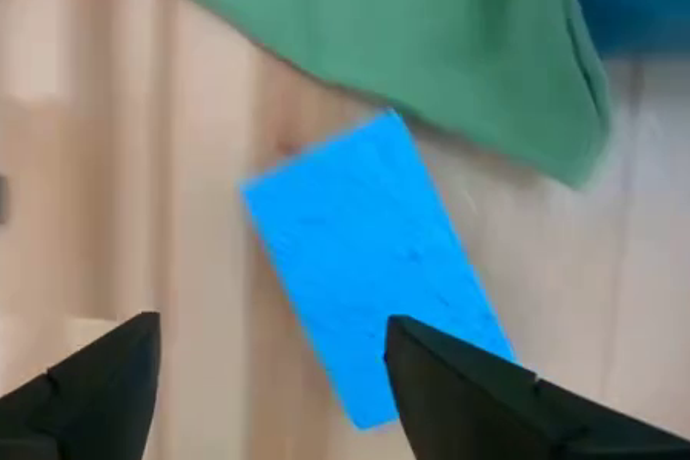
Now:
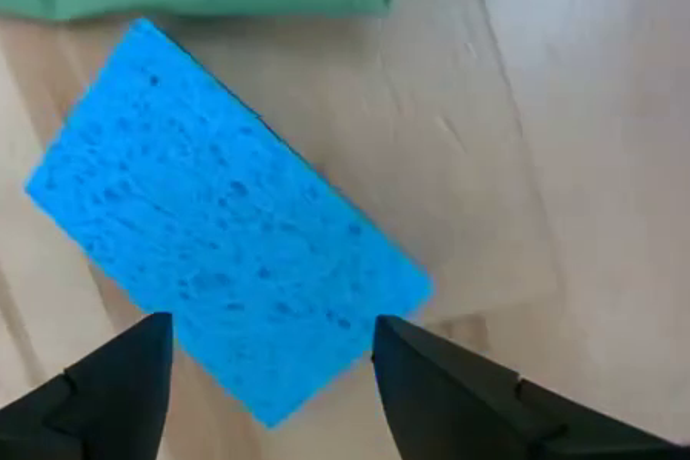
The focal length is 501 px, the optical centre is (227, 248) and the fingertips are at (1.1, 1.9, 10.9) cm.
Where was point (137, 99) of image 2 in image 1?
[365, 162]
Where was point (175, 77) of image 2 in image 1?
[404, 161]
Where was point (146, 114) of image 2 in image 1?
[367, 175]
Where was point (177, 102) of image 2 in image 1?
[395, 177]
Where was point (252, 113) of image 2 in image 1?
[443, 207]
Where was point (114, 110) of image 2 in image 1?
[343, 162]
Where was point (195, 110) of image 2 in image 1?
[406, 187]
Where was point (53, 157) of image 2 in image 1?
[274, 176]
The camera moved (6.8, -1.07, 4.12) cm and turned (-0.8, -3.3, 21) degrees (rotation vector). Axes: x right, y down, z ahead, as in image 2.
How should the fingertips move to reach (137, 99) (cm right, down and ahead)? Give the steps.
Same point in image 1: (365, 162)
Lens distortion: small
With the camera's turn undone = (365, 162) rotated by (0.8, 3.3, -21) degrees = (354, 104)
Parallax in x = 354 − 137 = 217 px
Pixels from centre = 354 − 227 = 127 px
Depth = (focal length × move right − pixels from centre × move ahead) ÷ parallax = (501 × 6.8 − 127 × 4.12) ÷ 217 = (3406.8 − 523.24) ÷ 217 = 2883.56 ÷ 217 = 13.3 cm
Right of the camera = (x − centre x) × depth ÷ focal length = (137 − 227) × 13.3 ÷ 501 = -2.4 cm
Down from the camera = (y − centre y) × depth ÷ focal length = (99 − 248) × 13.3 ÷ 501 = -4.0 cm
Offset = (right, down, depth) − fingertips = (-2.4, -4.0, 13.3) − (1.1, 1.9, 10.9) = (-3.5, -5.9, 2.4) cm
Is that point where the fingertips would close? no
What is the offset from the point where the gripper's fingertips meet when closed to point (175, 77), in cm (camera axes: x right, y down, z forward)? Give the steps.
Same point in image 1: (404, 161)
Lens distortion: small
With the camera's turn undone = (404, 161) rotated by (0.8, 3.3, -21) degrees = (391, 88)
Parallax in x = 391 − 175 = 216 px
Pixels from centre = 391 − 227 = 164 px
Depth = (focal length × move right − pixels from centre × move ahead) ÷ parallax = (501 × 6.8 − 164 × 4.12) ÷ 216 = (3406.8 − 675.68) ÷ 216 = 2731.12 ÷ 216 = 12.6 cm
Right of the camera = (x − centre x) × depth ÷ focal length = (175 − 227) × 12.6 ÷ 501 = -1.3 cm
Down from the camera = (y − centre y) × depth ÷ focal length = (77 − 248) × 12.6 ÷ 501 = -4.3 cm
Offset = (right, down, depth) − fingertips = (-1.3, -4.3, 12.6) − (1.1, 1.9, 10.9) = (-2.4, -6.2, 1.7) cm
Is that point where the fingertips would close? no
